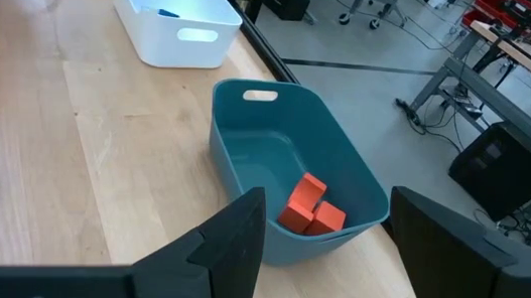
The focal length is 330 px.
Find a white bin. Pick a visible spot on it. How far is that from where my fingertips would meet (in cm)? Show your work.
Where the fingertips would meet: pixel (326, 200), depth ≈ 10.9 cm
White bin: pixel (185, 40), depth ≈ 42.8 cm
Forward = object depth − fingertip depth = 42.8 − 10.9 = 31.9 cm
Right of the fingertips ≈ -15.4 cm
Down from the fingertips ≈ -15.6 cm
Straight-line distance = √(forward² + right² + down²) = √(31.9² + (-15.4)² + (-15.6)²) = 38.7 cm
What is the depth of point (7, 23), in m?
0.382
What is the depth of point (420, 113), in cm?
271.3
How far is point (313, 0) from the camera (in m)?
3.642
